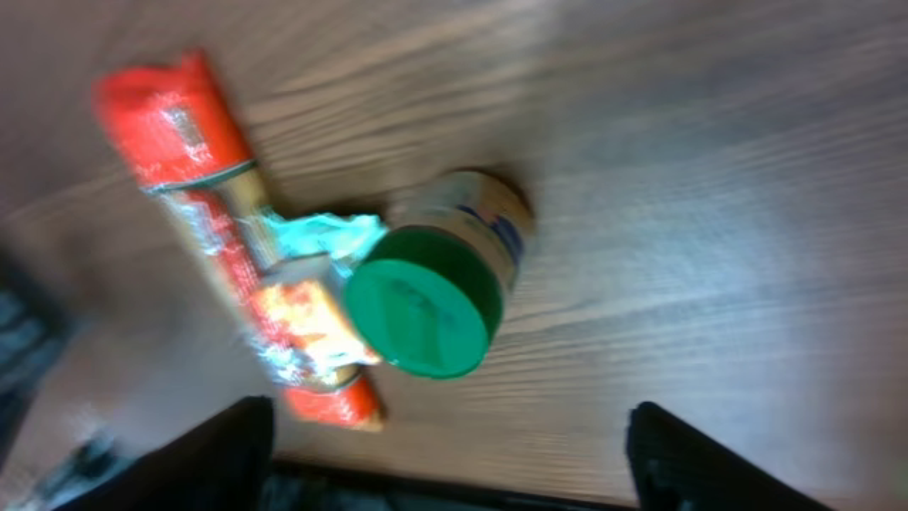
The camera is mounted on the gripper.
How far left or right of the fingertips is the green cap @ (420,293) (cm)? From here, 1.2 cm to the left.
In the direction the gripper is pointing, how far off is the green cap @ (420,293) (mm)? Around 85 mm to go.
